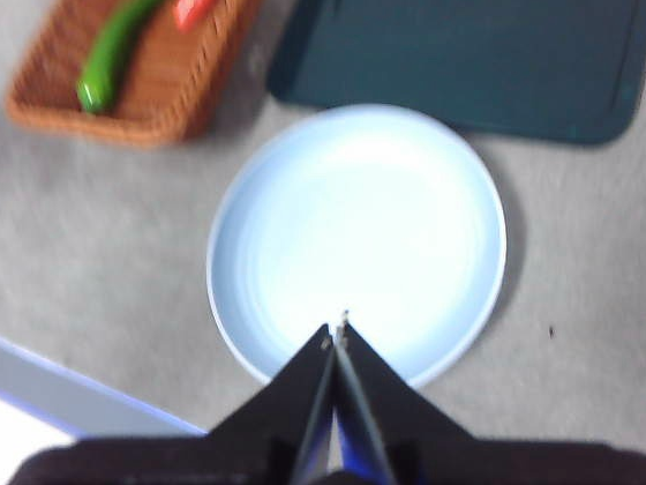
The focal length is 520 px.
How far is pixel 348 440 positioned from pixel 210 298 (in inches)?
10.50

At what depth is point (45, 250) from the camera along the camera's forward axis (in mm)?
455

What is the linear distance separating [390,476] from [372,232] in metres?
0.287

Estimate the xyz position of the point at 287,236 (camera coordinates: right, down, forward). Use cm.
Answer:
(-2.5, -0.5, 37.7)

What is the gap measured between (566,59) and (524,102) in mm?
40

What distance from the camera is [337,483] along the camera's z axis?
0.066 m

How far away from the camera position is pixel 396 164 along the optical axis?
14.30 inches

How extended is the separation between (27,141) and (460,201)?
16.38 inches

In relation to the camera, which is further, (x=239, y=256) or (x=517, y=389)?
(x=239, y=256)

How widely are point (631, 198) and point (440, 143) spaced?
120 mm

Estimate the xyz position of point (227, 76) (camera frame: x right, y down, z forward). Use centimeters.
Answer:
(-8.0, -13.9, 43.7)

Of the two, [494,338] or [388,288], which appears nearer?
[494,338]

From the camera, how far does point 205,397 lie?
36.3cm

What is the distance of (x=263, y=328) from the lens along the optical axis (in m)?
0.361

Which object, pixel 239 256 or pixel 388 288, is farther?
pixel 239 256

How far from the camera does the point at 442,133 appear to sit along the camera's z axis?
13.65 inches

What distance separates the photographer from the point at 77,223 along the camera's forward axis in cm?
45.2

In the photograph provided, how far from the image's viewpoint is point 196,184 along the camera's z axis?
42.1 centimetres

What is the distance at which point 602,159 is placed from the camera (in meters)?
0.318

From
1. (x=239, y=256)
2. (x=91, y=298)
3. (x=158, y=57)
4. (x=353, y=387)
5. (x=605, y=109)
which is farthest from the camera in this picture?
(x=158, y=57)

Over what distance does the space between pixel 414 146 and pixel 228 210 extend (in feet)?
0.472

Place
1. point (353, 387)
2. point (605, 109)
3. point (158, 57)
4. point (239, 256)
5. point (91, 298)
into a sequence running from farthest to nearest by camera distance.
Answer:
1. point (158, 57)
2. point (91, 298)
3. point (239, 256)
4. point (605, 109)
5. point (353, 387)

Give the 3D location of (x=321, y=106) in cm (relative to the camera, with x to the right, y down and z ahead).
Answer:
(-0.1, -10.4, 39.7)
